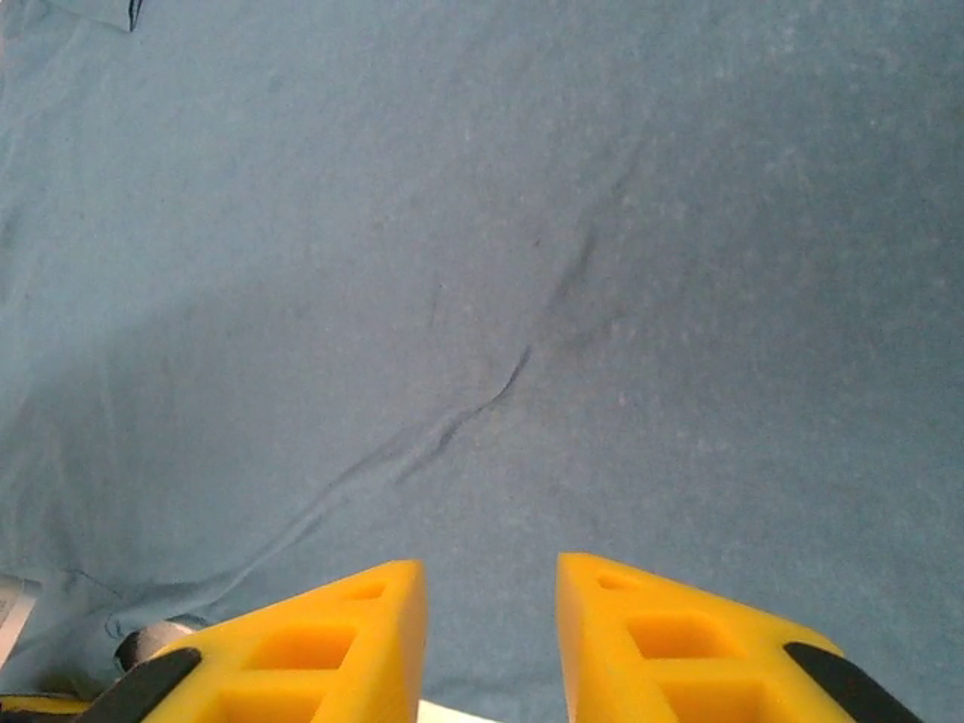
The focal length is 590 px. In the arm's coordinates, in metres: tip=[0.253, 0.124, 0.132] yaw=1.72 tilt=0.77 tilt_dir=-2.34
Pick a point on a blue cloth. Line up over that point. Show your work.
Blue cloth: pixel (479, 289)
Spot straight below the gripper: (670, 509)
Offset right in the picture ≈ -0.069 m
Offset up in the picture ≈ 0.084 m
Picture right, in the arm's axes = (cos(yaw), sin(yaw)) = (cos(1.72), sin(1.72)) = (-0.149, 0.989)
Picture up, in the arm's axes = (-sin(yaw), cos(yaw)) = (-0.989, -0.149)
Move = offset right × picture right + offset up × picture up = -0.069 × (-0.149, 0.989) + 0.084 × (-0.989, -0.149) = (-0.073, -0.081) m
Target = tip + move = (0.253, 0.124) + (-0.073, -0.081) = (0.180, 0.043) m
Distance to move = √((-0.073)² + (-0.081)²) = 0.109 m
Lined up already (within 0.02 m)? 0.109 ≥ 0.02, so no
